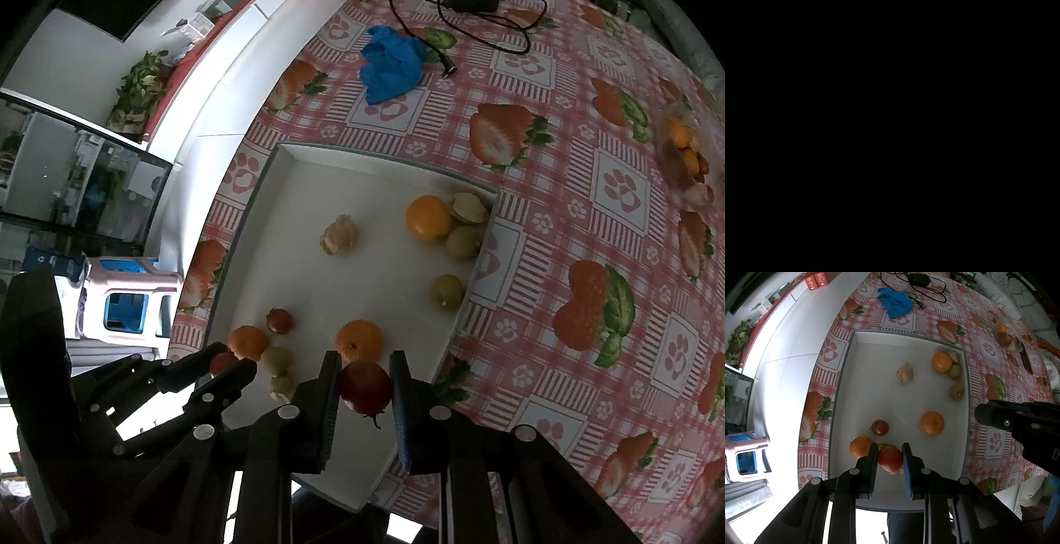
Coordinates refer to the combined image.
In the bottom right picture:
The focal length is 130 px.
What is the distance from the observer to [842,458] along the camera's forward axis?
19.0 cm

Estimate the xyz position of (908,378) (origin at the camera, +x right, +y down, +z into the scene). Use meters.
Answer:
(0.028, -0.054, 0.185)

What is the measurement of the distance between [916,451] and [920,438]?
0.02 m

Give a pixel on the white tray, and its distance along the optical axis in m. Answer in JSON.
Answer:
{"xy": [848, 372], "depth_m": 0.198}

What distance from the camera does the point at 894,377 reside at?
0.21m

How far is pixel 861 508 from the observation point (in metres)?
0.16

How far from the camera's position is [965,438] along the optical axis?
0.18m

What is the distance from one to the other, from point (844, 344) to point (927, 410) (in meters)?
0.20

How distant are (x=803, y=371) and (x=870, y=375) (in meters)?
0.85

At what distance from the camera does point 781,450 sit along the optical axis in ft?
2.27

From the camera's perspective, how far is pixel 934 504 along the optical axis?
50 mm

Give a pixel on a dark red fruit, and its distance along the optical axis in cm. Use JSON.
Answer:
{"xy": [880, 427], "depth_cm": 18.0}

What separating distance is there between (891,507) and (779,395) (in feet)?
3.51

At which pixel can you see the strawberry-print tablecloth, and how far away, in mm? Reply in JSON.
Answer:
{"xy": [995, 441], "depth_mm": 207}

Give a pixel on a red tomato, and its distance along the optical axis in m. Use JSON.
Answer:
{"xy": [889, 459], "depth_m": 0.107}

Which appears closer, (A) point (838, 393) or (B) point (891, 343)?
(A) point (838, 393)

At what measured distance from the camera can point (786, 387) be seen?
0.74m

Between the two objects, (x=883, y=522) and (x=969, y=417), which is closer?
(x=969, y=417)

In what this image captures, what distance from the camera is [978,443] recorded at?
0.20 metres

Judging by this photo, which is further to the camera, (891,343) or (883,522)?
(883,522)

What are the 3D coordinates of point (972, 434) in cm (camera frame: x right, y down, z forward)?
(15.7, 3.8, 20.5)
